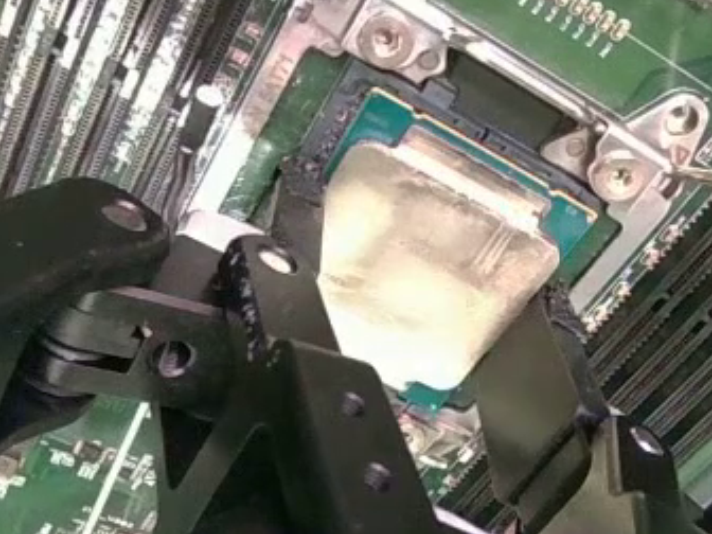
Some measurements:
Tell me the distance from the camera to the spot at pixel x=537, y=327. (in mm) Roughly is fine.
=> 145
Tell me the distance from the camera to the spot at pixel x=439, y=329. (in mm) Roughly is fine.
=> 154
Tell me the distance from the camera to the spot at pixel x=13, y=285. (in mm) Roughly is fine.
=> 84
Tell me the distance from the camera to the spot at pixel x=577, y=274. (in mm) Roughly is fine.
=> 160
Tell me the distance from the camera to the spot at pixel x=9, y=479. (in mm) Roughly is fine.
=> 192
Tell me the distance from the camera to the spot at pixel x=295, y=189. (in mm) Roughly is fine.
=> 137
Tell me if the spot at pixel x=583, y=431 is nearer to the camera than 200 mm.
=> Yep.
